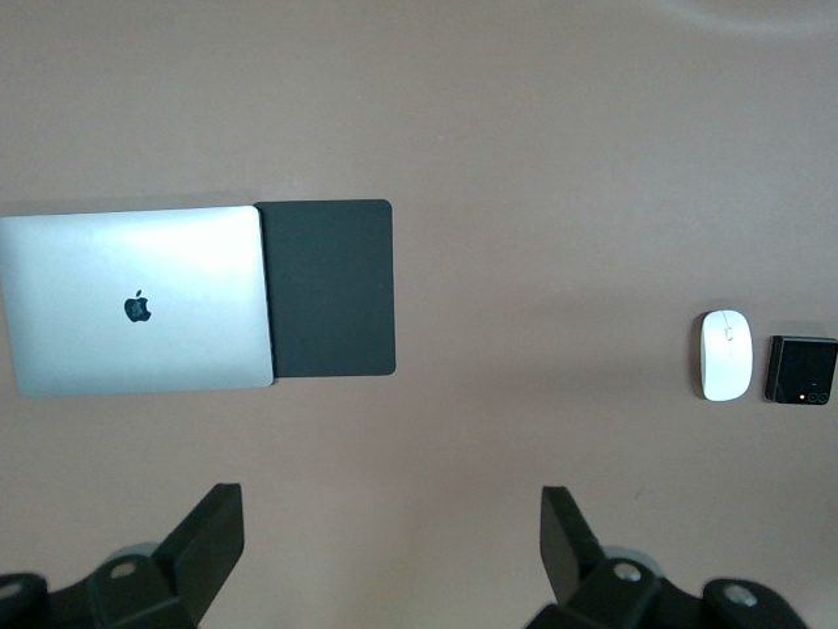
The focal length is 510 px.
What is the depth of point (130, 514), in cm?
63.0
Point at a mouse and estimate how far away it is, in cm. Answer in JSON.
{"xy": [724, 355], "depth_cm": 59.9}
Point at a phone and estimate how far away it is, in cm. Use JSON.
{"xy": [799, 368], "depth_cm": 61.8}
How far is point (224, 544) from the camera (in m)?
0.141
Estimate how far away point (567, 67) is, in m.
0.575
